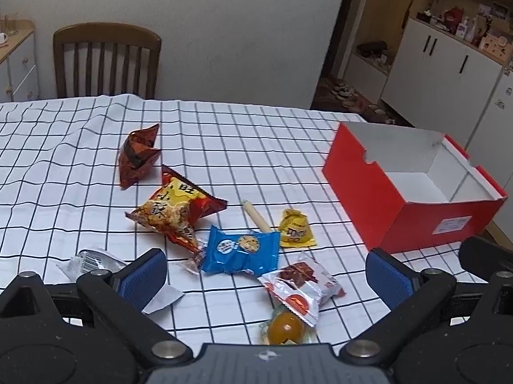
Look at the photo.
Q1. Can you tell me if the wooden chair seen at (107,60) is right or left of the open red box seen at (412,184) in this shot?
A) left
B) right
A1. A

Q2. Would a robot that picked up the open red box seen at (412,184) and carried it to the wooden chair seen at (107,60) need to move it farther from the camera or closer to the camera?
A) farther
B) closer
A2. A

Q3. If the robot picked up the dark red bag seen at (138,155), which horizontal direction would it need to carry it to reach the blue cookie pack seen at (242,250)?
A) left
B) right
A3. B

